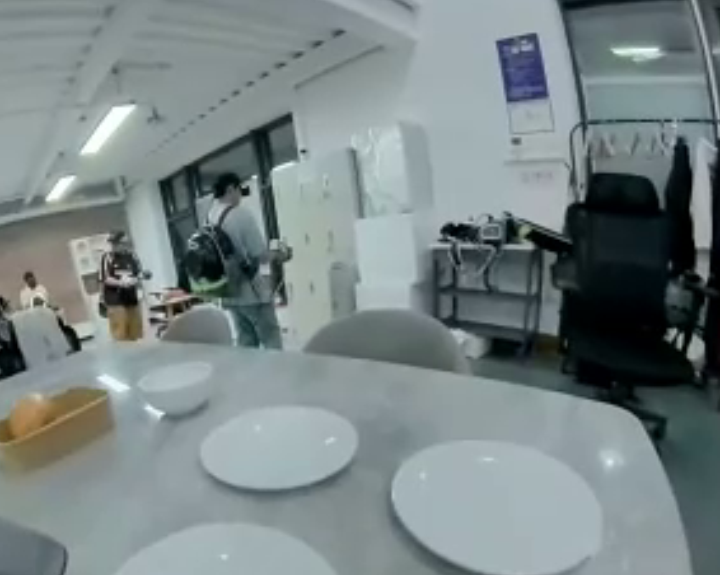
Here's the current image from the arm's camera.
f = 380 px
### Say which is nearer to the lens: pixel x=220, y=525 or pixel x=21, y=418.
pixel x=220, y=525

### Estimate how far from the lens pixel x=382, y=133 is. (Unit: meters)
approx. 3.019 meters

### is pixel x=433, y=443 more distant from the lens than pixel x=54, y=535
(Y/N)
Y

